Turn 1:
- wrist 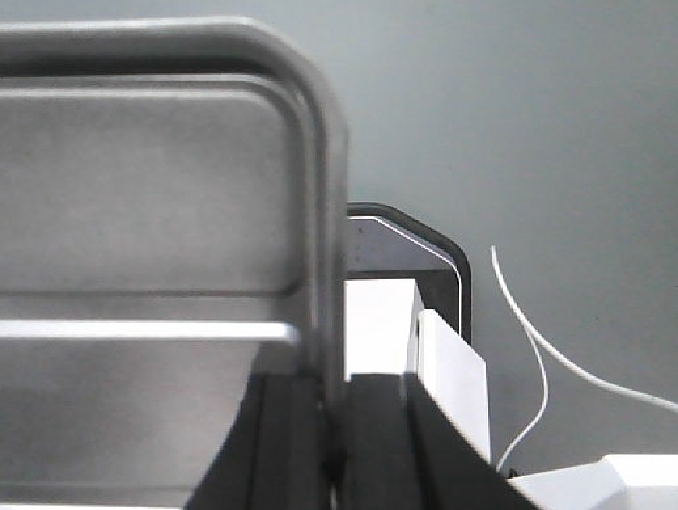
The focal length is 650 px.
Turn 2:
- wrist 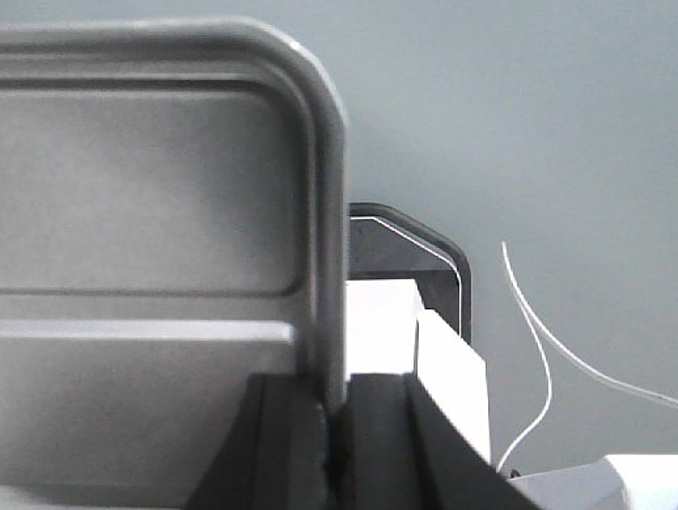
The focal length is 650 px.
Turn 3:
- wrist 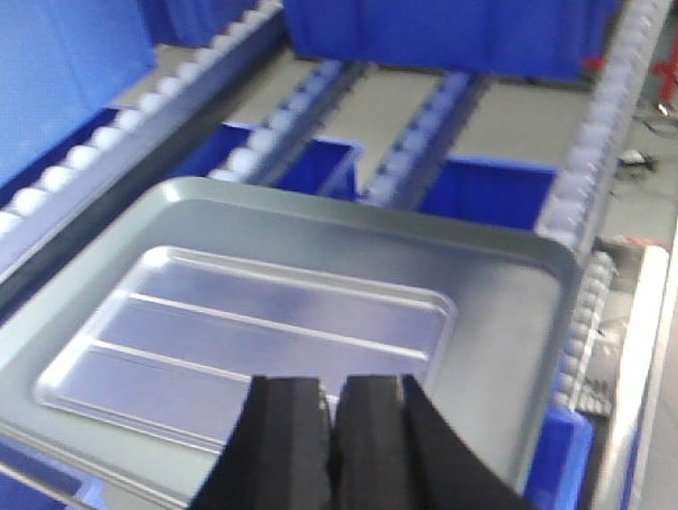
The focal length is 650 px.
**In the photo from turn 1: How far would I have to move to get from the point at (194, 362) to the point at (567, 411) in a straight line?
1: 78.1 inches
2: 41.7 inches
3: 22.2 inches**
2: 41.7 inches

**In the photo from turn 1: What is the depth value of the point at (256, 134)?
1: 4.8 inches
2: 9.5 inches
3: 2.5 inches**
1: 4.8 inches

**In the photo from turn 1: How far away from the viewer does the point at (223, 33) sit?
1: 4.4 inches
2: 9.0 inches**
1: 4.4 inches

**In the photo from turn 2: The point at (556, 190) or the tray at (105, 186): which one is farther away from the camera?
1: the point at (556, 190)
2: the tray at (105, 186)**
1: the point at (556, 190)

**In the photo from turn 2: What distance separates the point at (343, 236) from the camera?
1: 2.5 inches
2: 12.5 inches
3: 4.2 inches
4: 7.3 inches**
3: 4.2 inches

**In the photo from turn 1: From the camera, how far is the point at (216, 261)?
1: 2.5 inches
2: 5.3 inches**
2: 5.3 inches

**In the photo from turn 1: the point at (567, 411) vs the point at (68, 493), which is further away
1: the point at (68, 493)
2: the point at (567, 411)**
2: the point at (567, 411)

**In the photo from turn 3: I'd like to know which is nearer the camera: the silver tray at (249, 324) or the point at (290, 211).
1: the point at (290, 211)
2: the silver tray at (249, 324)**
2: the silver tray at (249, 324)

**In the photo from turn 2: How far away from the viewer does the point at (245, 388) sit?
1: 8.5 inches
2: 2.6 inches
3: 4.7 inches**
3: 4.7 inches

